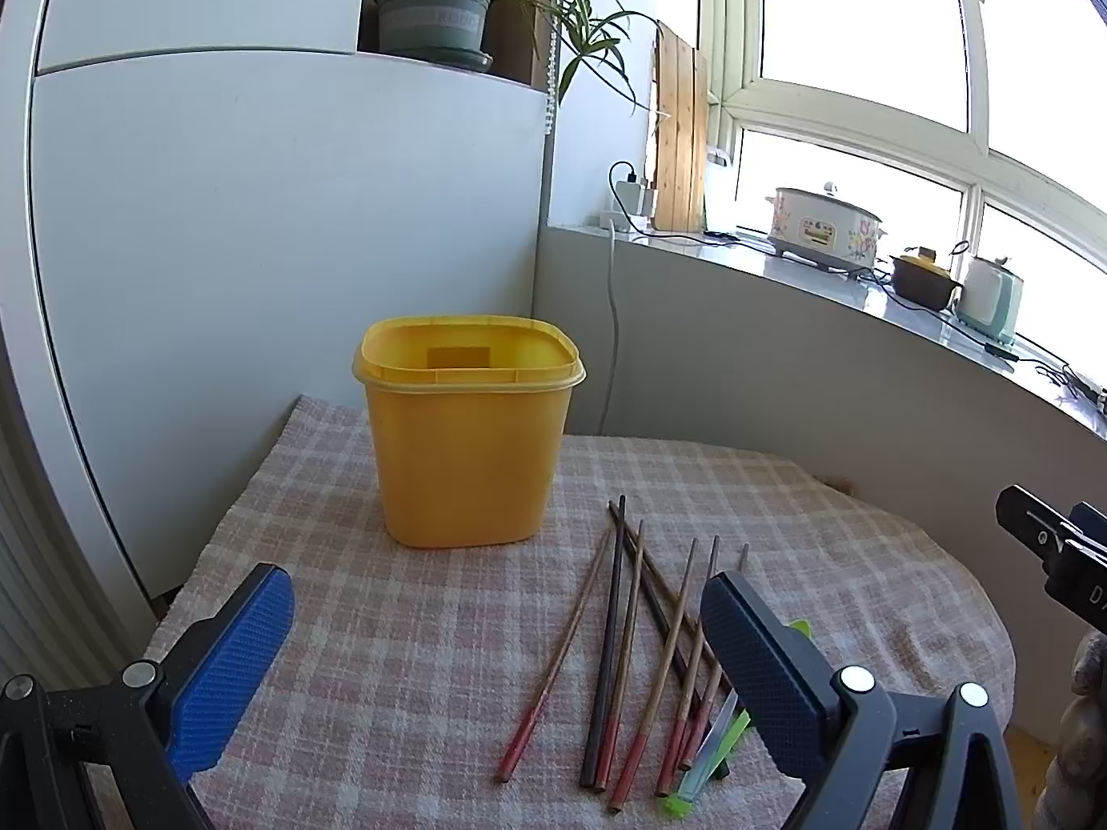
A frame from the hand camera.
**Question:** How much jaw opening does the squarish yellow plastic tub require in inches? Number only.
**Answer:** 4.7

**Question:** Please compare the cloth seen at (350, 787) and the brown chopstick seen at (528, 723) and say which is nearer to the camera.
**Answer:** cloth

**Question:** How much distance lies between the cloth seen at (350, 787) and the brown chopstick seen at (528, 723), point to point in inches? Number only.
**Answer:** 3.8

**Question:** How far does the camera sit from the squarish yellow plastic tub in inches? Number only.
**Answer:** 11.0

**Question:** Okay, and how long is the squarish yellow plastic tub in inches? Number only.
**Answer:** 6.8

